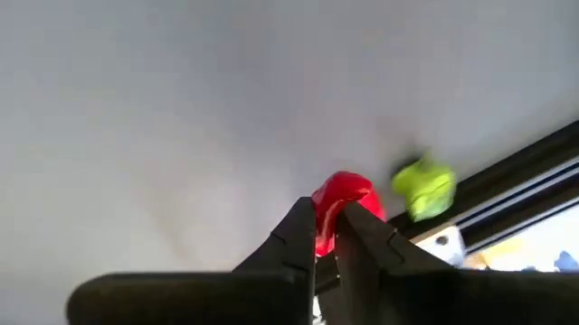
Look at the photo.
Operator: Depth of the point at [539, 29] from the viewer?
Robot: 12.2 centimetres
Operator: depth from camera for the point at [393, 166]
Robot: 16.1 centimetres
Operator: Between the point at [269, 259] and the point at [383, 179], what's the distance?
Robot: 12.0 centimetres
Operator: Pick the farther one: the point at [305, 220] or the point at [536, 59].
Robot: the point at [536, 59]
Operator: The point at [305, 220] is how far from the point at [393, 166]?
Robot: 9.7 centimetres
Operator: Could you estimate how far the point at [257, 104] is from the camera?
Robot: 11.7 centimetres
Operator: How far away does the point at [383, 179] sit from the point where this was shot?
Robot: 16.6 centimetres
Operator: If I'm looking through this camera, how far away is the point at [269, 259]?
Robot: 6.1 centimetres
